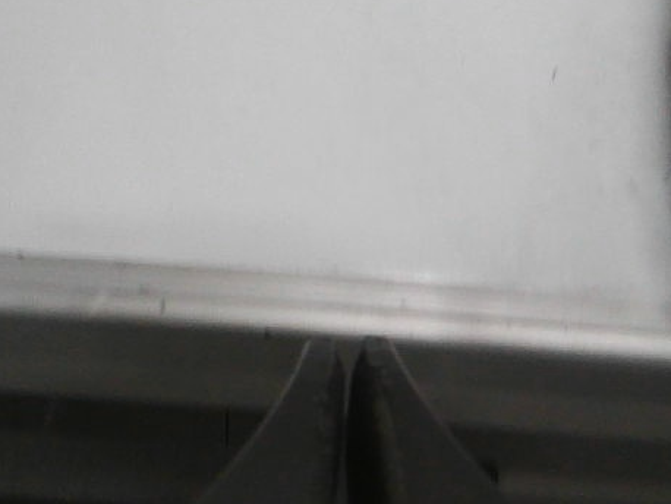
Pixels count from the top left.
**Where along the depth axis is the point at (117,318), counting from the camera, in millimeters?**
The depth is 235 mm.

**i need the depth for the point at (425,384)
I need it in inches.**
I'd say 9.5 in.

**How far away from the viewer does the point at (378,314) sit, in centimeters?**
Depth: 23.5 cm.

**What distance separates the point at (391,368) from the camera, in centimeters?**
It's 10.2 cm away.

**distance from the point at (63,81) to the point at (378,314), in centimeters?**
That's roughly 12.9 cm.

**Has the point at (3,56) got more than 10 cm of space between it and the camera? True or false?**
True

